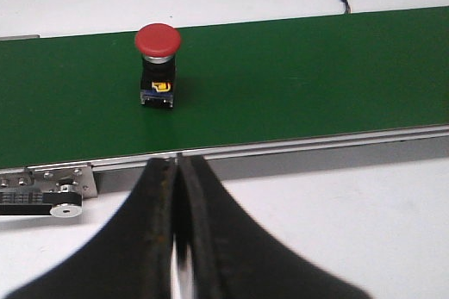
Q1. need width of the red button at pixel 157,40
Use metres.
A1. Around 0.036 metres across.

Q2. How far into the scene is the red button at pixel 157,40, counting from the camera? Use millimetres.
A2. Approximately 337 millimetres.

